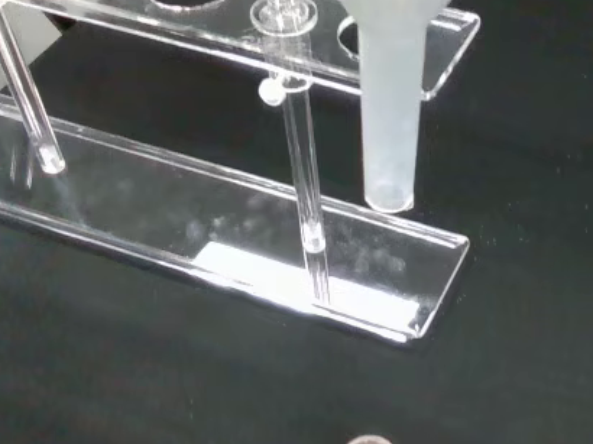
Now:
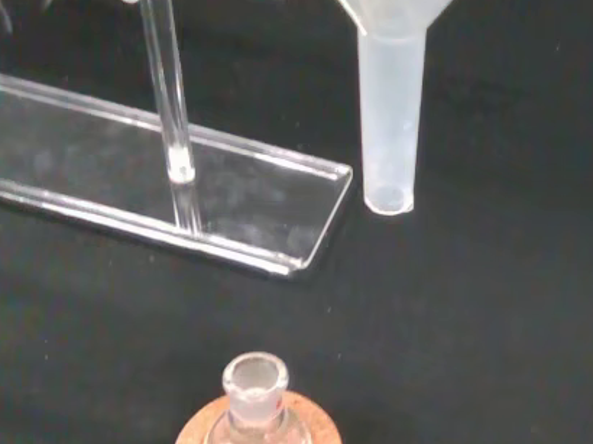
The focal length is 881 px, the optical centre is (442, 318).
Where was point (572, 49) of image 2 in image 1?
out of view
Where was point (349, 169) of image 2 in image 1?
[466, 239]
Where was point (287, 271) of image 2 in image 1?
[404, 339]
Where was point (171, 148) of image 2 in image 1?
[306, 223]
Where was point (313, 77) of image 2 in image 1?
[435, 145]
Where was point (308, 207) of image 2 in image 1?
[427, 276]
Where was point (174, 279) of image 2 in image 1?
[303, 345]
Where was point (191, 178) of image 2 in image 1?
[322, 248]
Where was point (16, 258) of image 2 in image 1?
[169, 322]
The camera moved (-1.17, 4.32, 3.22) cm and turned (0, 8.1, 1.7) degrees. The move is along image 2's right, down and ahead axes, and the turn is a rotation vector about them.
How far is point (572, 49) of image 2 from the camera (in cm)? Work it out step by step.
Match in image 1: out of view, so can't triangulate
Estimated depth ≈ 71.0 cm
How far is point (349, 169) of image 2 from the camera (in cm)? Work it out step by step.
Match in image 1: (466, 239)
Lens distortion: small
Corrected for the turn = (466, 239) rotated by (0, -8.1, -1.7) degrees = (339, 240)
Shift in y = 240 - 169 = 71 px
Pixels from centre = 240 - 318 = -78 px
Depth = (focal length * move down - pixels from centre * move ahead) / shift = (881 * 4.32 - (-78) * 3.22) / 71 = (3805.92 - (-251.16)) / 71 = 4057.08 / 71 = 57.1 cm
